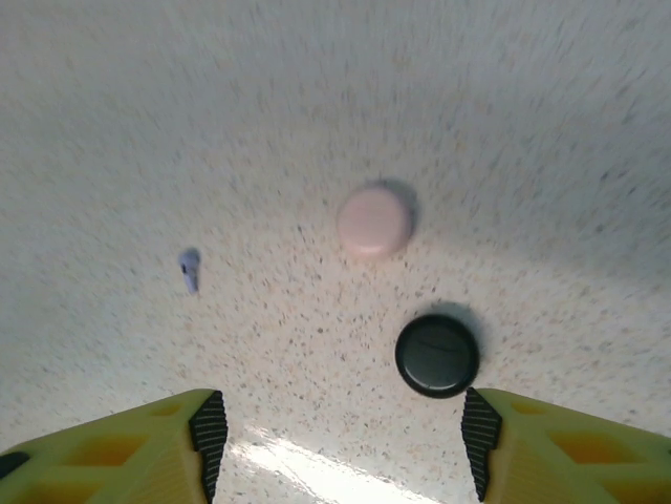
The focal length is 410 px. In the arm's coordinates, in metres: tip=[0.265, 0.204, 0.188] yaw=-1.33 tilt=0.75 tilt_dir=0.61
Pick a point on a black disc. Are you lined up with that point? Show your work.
Black disc: at (437, 356)
Spot straight below the gripper: (429, 373)
Offset right in the image ≈ 0.004 m
Offset up in the image ≈ 0.009 m
Image right, in the arm's axes = (cos(yaw), sin(yaw)) = (cos(-1.33), sin(-1.33)) = (0.238, -0.971)
Image up, in the arm's axes = (-sin(yaw), cos(yaw)) = (0.971, 0.238)
Move = offset right * image right + offset up * image up = 0.004 * (0.238, -0.971) + 0.009 * (0.971, 0.238) = (0.010, -0.002) m
Target = tip + move = (0.265, 0.204) + (0.010, -0.002) = (0.275, 0.202) m
Length of the move = sqrt(0.010^2 + (-0.002)^2) = 0.010 m
Lined up (within 0.02 m)? 0.010 < 0.02, so yes
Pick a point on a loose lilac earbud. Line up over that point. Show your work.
Loose lilac earbud: at (190, 269)
Spot straight below the gripper: (429, 373)
Offset right in the image ≈ -0.178 m
Offset up in the image ≈ 0.076 m
Image right, in the arm's axes = (cos(yaw), sin(yaw)) = (cos(-1.33), sin(-1.33)) = (0.238, -0.971)
Image up, in the arm's axes = (-sin(yaw), cos(yaw)) = (0.971, 0.238)
Move = offset right * image right + offset up * image up = -0.178 * (0.238, -0.971) + 0.076 * (0.971, 0.238) = (0.031, 0.191) m
Target = tip + move = (0.265, 0.204) + (0.031, 0.191) = (0.296, 0.395) m
Length of the move = sqrt(0.031^2 + 0.191^2) = 0.193 m
Lined up before moving (within 0.02 m)? 0.193 >= 0.02, so no
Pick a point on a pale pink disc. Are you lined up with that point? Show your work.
Pale pink disc: at (373, 221)
Spot straight below the gripper: (429, 373)
Offset right in the image ≈ -0.029 m
Offset up in the image ≈ 0.093 m
Image right, in the arm's axes = (cos(yaw), sin(yaw)) = (cos(-1.33), sin(-1.33)) = (0.238, -0.971)
Image up, in the arm's axes = (-sin(yaw), cos(yaw)) = (0.971, 0.238)
Move = offset right * image right + offset up * image up = -0.029 * (0.238, -0.971) + 0.093 * (0.971, 0.238) = (0.083, 0.050) m
Target = tip + move = (0.265, 0.204) + (0.083, 0.050) = (0.348, 0.254) m
Length of the move = sqrt(0.083^2 + 0.050^2) = 0.097 m
Lined up (within 0.02 m)? 0.097 >= 0.02, so no
